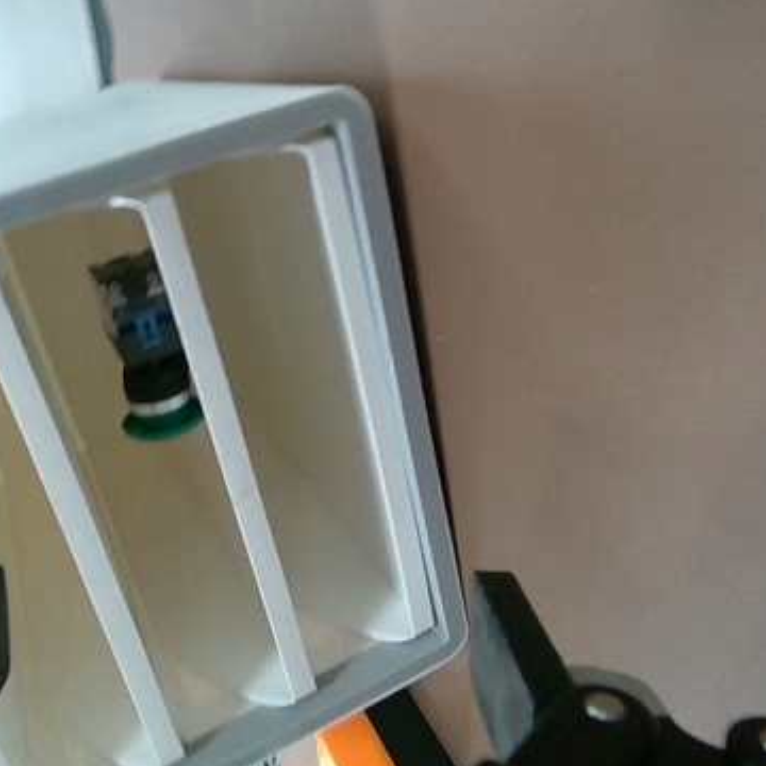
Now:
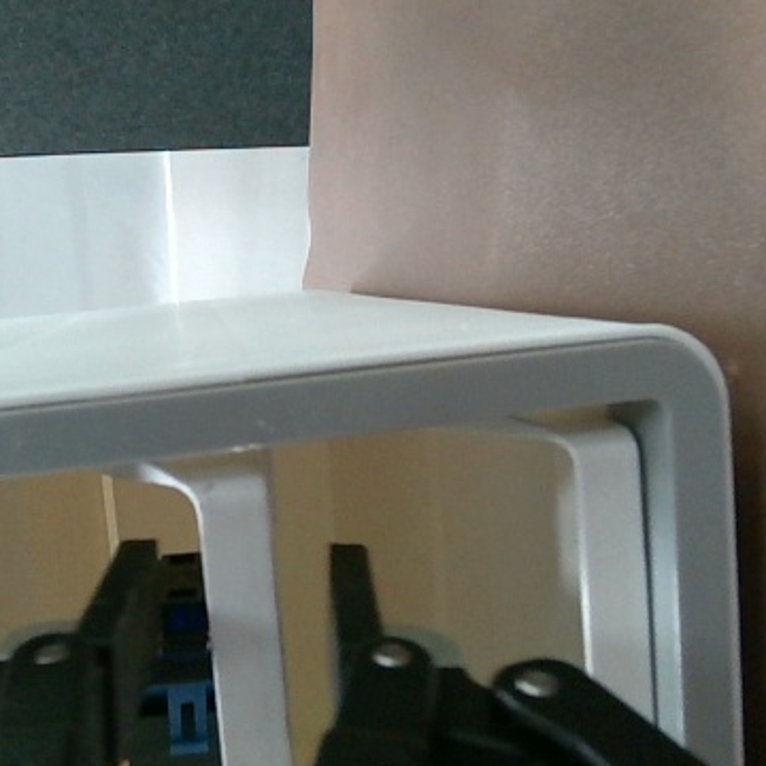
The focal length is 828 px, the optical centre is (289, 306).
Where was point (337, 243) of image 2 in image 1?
[142, 42]
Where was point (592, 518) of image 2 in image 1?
[322, 182]
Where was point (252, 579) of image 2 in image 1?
[175, 237]
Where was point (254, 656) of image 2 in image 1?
[183, 271]
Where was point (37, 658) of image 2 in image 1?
on the gripper
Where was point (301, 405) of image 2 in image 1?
[181, 154]
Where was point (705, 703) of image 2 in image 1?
[383, 254]
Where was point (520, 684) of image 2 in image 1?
on the gripper
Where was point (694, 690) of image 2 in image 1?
[377, 249]
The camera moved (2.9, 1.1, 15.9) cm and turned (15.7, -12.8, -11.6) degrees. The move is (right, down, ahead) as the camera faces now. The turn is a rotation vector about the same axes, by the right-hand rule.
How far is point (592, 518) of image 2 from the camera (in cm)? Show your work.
Same point in image 1: (322, 182)
Lens distortion: small
Without the rotation = (322, 182) rotated by (-15.7, 12.8, 11.6) degrees = (514, 438)
Parallax in y = 438 - 518 = -80 px
Pixels from centre = 438 - 306 = 132 px
Depth = (focal length * move down - pixels from centre * move ahead) / parallax = (828 * 1.1 - 132 * 15.9) / (-80) = (910.8 - 2098.8) / (-80) = -1188 / (-80) = 14.8 cm
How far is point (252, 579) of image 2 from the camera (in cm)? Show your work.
Same point in image 1: (175, 237)
Lens distortion: small
Without the rotation = (175, 237) rotated by (-15.7, 12.8, 11.6) degrees = (354, 462)
Parallax in y = 462 - 579 = -117 px
Pixels from centre = 462 - 306 = 156 px
Depth = (focal length * move down - pixels from centre * move ahead) / parallax = (828 * 1.1 - 156 * 15.9) / (-117) = (910.8 - 2480.4) / (-117) = -1569.6 / (-117) = 13.4 cm
